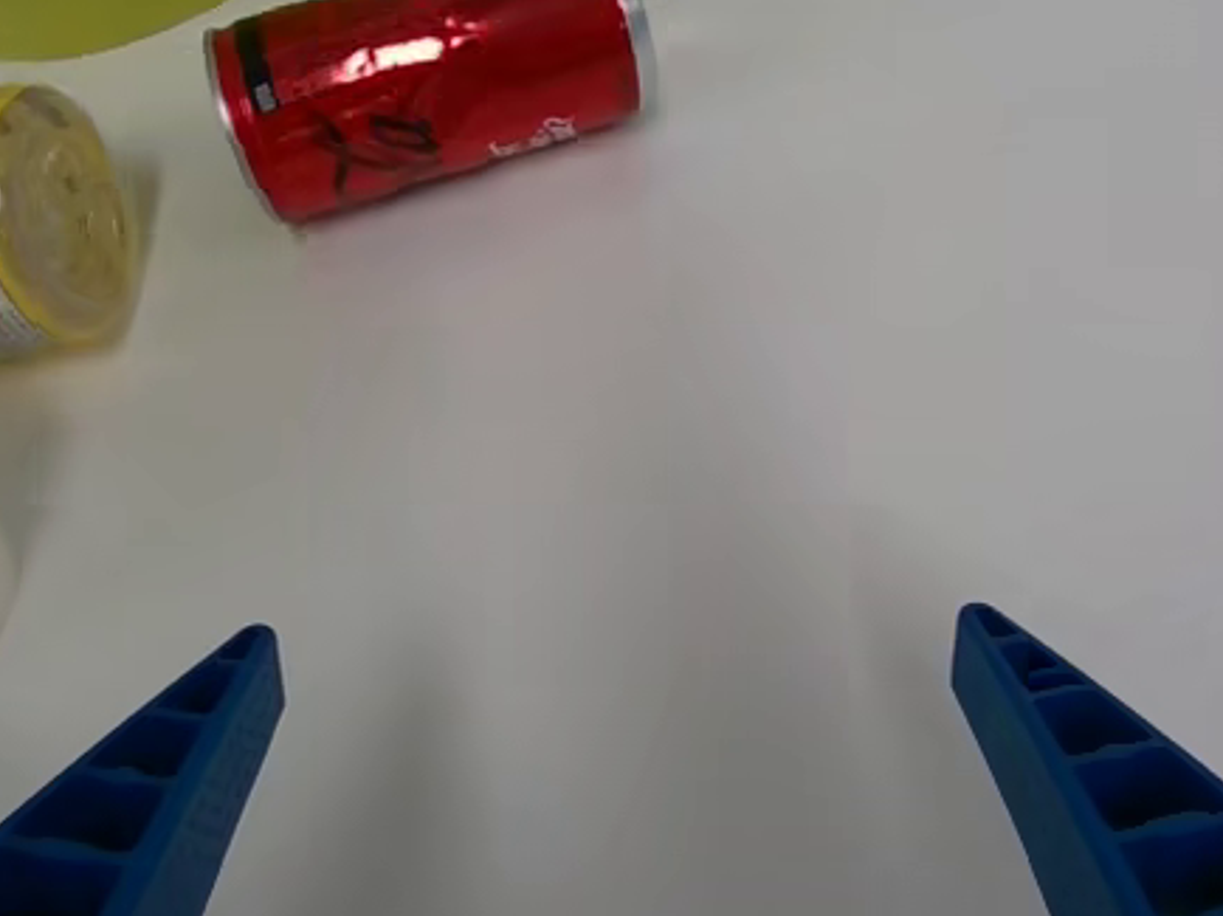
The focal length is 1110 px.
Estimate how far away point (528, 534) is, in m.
0.24
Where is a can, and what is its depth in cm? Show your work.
Pixel: (559, 32)
Edges: (229, 134), (641, 6)
Span in pixels = √((641 − 229)² + (134 − 6)²) = 431 px
True span ≈ 10.3 cm
Depth = focal length × true span / span in pixels = 1110 × 10.3 / 431 = 26.5 cm
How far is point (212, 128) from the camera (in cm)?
32.7
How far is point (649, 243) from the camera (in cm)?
28.0
